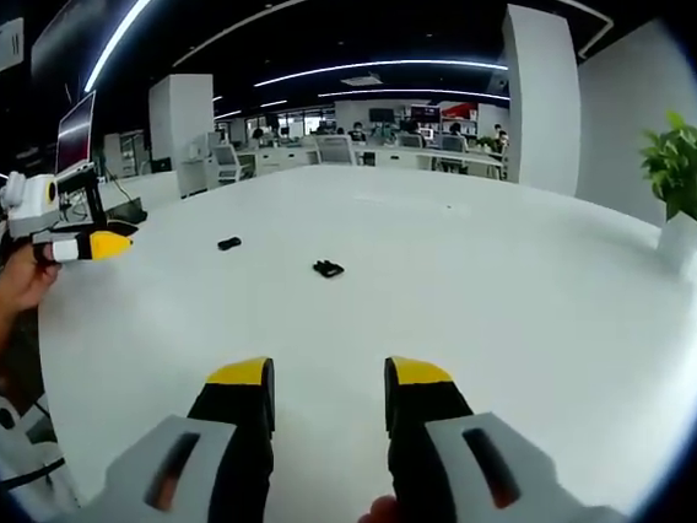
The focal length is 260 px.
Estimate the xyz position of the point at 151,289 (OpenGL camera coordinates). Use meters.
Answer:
(-0.211, -0.033, -0.223)

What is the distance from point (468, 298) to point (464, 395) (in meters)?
0.105

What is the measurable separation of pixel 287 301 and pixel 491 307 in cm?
17.8

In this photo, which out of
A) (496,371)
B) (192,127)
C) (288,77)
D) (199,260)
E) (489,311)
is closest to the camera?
(496,371)

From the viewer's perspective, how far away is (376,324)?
0.192 meters

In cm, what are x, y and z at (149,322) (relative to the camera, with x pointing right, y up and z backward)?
(-17.4, -5.7, -17.7)

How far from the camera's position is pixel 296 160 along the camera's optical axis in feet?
7.972

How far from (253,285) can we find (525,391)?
24.2cm

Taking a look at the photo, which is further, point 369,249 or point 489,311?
point 369,249

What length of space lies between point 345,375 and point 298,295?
0.096 meters

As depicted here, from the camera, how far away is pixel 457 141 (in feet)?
9.736

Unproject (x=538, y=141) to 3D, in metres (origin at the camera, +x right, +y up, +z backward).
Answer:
(1.498, 0.898, -1.482)

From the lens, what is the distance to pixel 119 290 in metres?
0.214

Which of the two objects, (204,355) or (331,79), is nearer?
(204,355)

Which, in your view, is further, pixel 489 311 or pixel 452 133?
pixel 452 133

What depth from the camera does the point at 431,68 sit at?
133.99 inches

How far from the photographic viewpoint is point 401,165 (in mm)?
2065

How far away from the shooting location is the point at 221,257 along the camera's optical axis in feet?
0.956

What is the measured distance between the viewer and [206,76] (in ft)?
9.668

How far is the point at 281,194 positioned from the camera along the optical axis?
0.577 m

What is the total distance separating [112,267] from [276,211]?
30.1 centimetres

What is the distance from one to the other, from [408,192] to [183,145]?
3.876 m

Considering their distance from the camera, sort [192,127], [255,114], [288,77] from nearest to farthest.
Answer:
1. [192,127]
2. [288,77]
3. [255,114]
